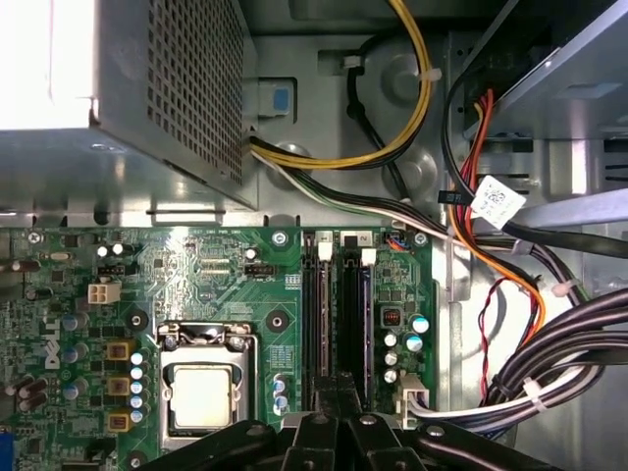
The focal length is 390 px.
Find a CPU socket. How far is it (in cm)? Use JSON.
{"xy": [208, 358], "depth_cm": 19.7}
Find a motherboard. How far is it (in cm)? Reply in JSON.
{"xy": [147, 339], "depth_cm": 20.4}
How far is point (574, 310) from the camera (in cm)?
13.9
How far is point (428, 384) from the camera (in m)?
0.20
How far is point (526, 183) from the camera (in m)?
0.20
